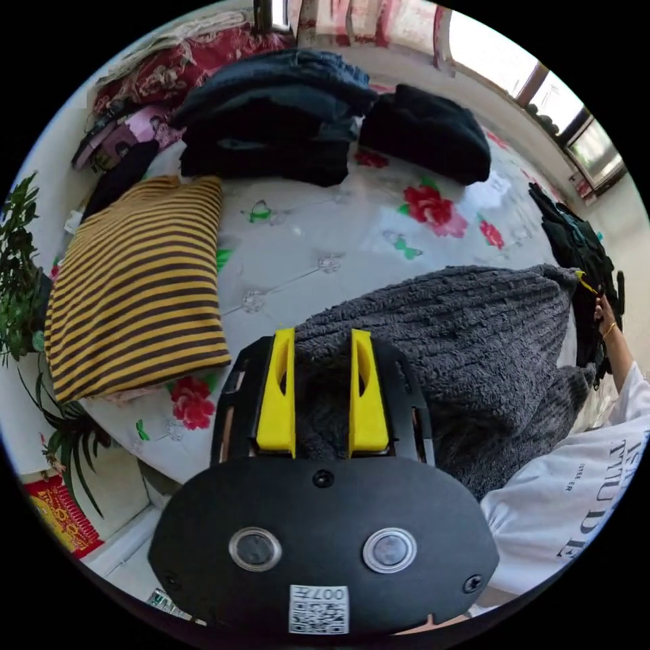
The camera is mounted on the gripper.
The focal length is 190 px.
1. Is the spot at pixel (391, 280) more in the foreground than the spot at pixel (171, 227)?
no
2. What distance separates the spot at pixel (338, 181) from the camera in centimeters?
30
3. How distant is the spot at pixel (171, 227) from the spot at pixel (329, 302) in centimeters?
24
